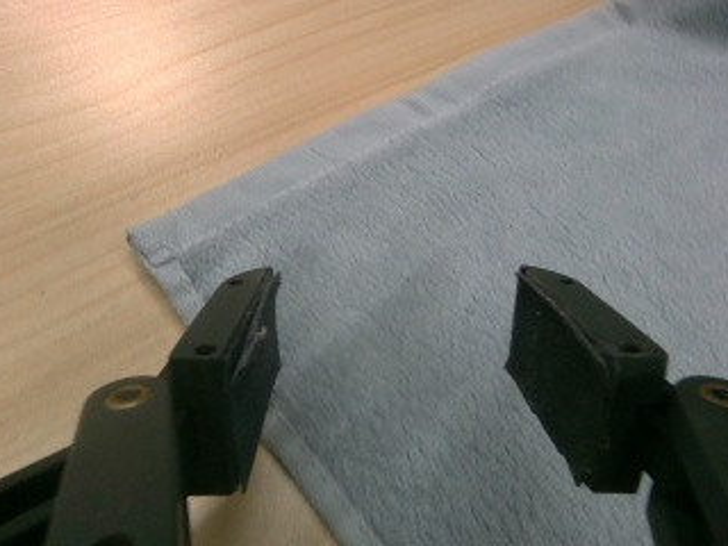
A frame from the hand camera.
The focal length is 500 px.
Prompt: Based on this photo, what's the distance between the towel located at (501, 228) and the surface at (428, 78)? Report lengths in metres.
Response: approx. 0.074 m

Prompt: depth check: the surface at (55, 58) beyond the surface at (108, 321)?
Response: yes

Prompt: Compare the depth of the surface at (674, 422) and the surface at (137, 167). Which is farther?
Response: the surface at (137, 167)

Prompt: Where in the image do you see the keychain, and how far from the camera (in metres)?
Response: The camera can't see the keychain from here.

